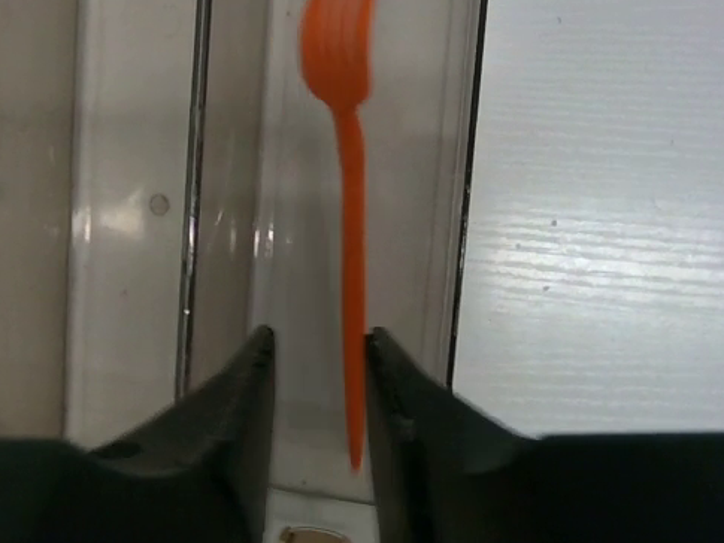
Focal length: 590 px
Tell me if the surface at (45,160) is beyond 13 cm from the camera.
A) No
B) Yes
B
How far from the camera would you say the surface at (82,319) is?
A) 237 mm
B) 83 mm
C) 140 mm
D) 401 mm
A
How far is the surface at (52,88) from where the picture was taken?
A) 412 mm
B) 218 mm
B
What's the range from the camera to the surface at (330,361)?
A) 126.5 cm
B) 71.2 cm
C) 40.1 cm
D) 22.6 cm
D
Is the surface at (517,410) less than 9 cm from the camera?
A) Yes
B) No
B
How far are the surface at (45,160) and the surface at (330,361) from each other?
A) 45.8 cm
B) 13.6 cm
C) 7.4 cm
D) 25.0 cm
B
